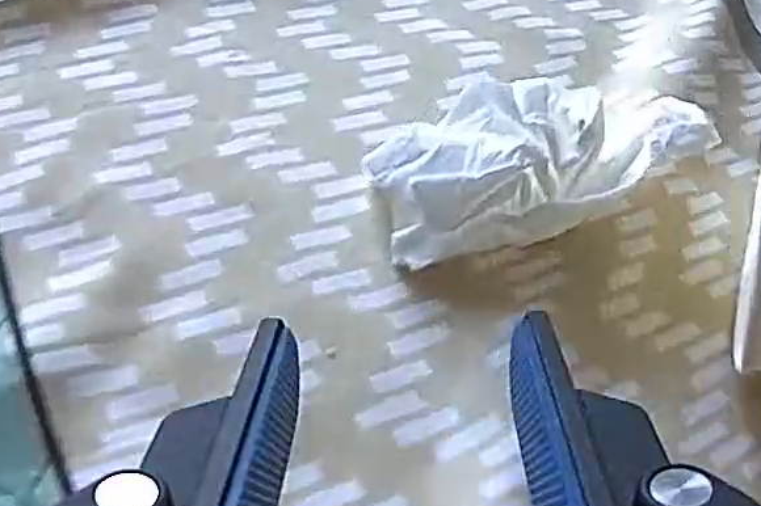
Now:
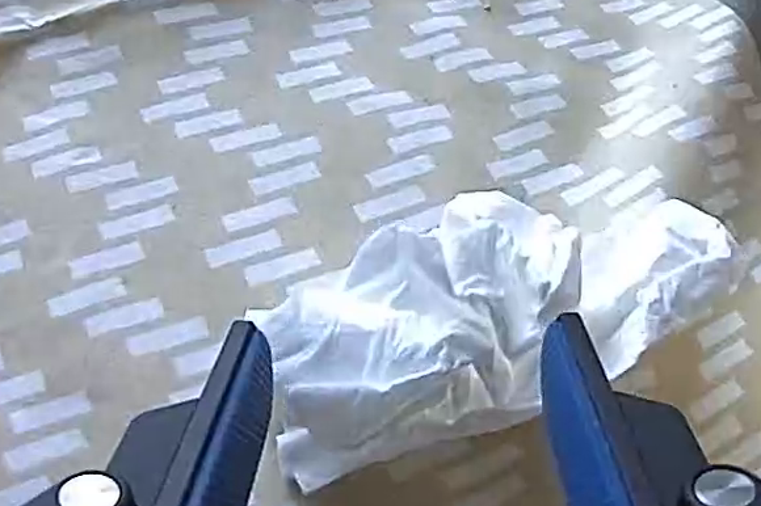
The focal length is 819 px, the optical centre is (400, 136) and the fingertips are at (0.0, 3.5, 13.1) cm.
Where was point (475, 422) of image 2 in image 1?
[533, 221]
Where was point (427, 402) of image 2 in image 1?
[503, 195]
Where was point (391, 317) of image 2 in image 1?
[480, 137]
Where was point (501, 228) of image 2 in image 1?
[550, 95]
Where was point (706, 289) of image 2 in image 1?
[689, 140]
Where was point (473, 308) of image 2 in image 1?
[534, 133]
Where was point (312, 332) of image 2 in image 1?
[426, 145]
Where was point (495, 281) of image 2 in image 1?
[548, 119]
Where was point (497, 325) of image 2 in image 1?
[550, 146]
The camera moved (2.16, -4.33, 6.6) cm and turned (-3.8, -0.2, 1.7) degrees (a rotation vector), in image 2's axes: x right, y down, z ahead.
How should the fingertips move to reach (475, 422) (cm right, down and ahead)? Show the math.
In image 1: (533, 221)
Lens distortion: small
Without the rotation = (533, 221) rotated by (3.8, 0.2, -1.7) degrees = (537, 162)
Parallax in y = 162 - 422 = -260 px
Pixels from centre = 162 - 136 = 26 px
Depth = (focal length × move down - pixels from centre × move ahead) / parallax = (819 × (-4.33) - 26 × 6.6) / (-260) = (-3546.27 - 171.6) / (-260) = -3717.87 / (-260) = 14.3 cm
Right of the camera ≈ 1.4 cm
Down from the camera ≈ 5.3 cm
Offset = (right, down, depth) - fingertips = (1.4, 5.3, 14.3) - (0.0, 3.5, 13.1) = (1.4, 1.8, 1.2) cm
Is that point where the fingertips would close? no
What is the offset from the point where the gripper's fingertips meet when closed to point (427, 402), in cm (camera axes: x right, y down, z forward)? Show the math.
In image 1: (503, 195)
Lens distortion: small
Without the rotation = (503, 195) rotated by (3.8, 0.2, -1.7) degrees = (507, 137)
Parallax in y = 137 - 402 = -265 px
Pixels from centre = 137 - 136 = 1 px
Depth = (focal length × move down - pixels from centre × move ahead) / parallax = (819 × (-4.33) - 1 × 6.6) / (-265) = (-3546.27 - 6.6) / (-265) = -3552.87 / (-265) = 13.4 cm
Right of the camera ≈ 0.5 cm
Down from the camera ≈ 4.5 cm
Offset = (right, down, depth) - fingertips = (0.5, 4.5, 13.4) - (0.0, 3.5, 13.1) = (0.5, 1.0, 0.3) cm
Is that point where the fingertips would close? maybe
